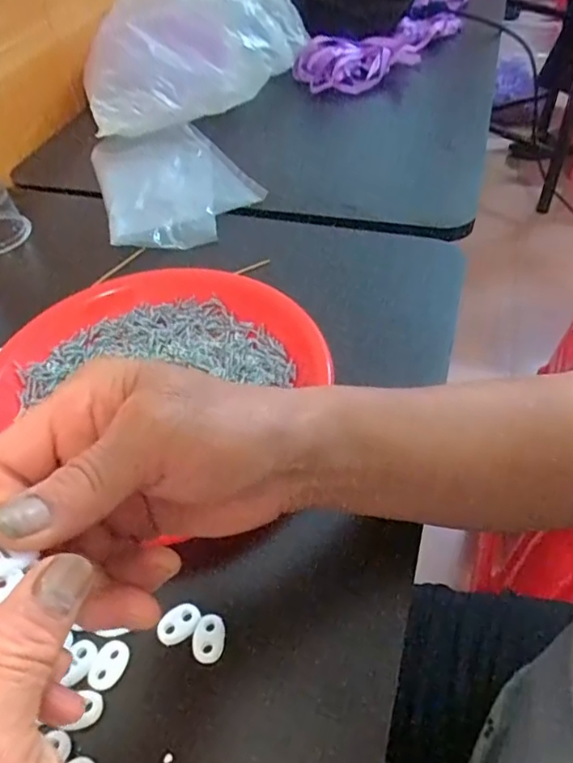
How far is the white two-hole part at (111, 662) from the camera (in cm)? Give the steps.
Edges: (122, 641), (95, 691)
Actual size ≈ 2.7 cm
Apparent size = √((122 − 95)² + (691 − 641)²) = 57 px
Focal length ≈ 570 px
Distance = focal length × actual size ÷ apparent size = 570 × 2.7 ÷ 57 = 27.0 cm
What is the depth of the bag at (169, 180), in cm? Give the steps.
Edges: (100, 191), (268, 192)
Actual size ≈ 16.7 cm
Apparent size = √((268 − 100)² + (192 − 191)²) = 168 px
Distance = focal length × actual size ÷ apparent size = 570 × 16.7 ÷ 168 = 56.7 cm
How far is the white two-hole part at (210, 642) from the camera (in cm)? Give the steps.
Edges: (208, 614), (208, 665)
Actual size ≈ 2.5 cm
Apparent size = 665 − 614 = 51 px
Distance = focal length × actual size ÷ apparent size = 570 × 2.5 ÷ 51 = 27.9 cm
